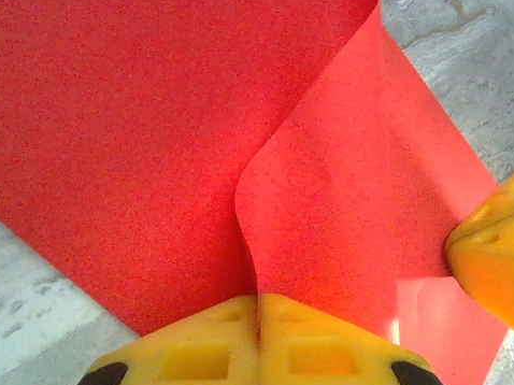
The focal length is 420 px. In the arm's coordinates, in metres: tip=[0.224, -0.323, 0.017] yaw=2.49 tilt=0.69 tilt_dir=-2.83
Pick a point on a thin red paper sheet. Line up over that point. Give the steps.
Thin red paper sheet: pixel (116, 85)
Going straight down, the gripper lands at: (252, 317)
Offset right in the image ≈ -0.031 m
Offset up in the image ≈ 0.049 m
Image right, in the arm's axes = (cos(yaw), sin(yaw)) = (cos(2.49), sin(2.49)) = (-0.795, 0.606)
Image up, in the arm's axes = (-sin(yaw), cos(yaw)) = (-0.606, -0.795)
Move = offset right × image right + offset up × image up = -0.031 × (-0.795, 0.606) + 0.049 × (-0.606, -0.795) = (-0.005, -0.058) m
Target = tip + move = (0.224, -0.323) + (-0.005, -0.058) = (0.219, -0.381) m
Distance to move = √((-0.005)² + (-0.058)²) = 0.058 m
Lined up to begin with (within 0.02 m)? 0.058 ≥ 0.02, so no
